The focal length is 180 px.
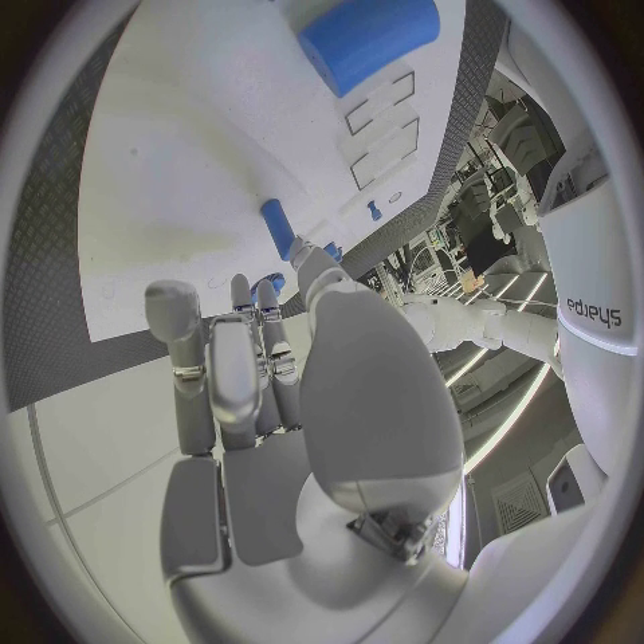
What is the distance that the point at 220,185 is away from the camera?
0.09m

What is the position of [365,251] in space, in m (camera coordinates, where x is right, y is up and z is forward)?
(0.122, 0.136, 0.420)

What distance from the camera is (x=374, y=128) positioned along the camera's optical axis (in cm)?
9.8

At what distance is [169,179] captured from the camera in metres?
0.07

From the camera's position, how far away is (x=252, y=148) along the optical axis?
0.280ft

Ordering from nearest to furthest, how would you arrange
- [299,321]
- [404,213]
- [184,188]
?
[184,188], [404,213], [299,321]

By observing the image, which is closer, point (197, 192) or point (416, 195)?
point (197, 192)

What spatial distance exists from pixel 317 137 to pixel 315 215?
85 mm

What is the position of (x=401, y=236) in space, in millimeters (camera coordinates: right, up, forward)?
(251, 197, 472)

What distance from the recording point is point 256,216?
0.450 feet

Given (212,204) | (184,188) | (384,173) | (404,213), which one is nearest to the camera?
(184,188)

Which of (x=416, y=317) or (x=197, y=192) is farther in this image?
(x=416, y=317)

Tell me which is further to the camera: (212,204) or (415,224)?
(415,224)

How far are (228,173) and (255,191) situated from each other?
0.086 ft

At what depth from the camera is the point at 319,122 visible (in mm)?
91

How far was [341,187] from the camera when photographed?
0.16 m

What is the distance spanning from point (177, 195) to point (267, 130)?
6.1 centimetres

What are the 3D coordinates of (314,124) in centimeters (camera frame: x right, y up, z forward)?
(-0.1, 10.2, 9.1)

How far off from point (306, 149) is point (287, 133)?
0.02 metres

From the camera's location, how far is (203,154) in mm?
71

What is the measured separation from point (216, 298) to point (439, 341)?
18.09 inches

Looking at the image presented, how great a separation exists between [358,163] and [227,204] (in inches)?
4.04

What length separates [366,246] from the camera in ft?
1.28
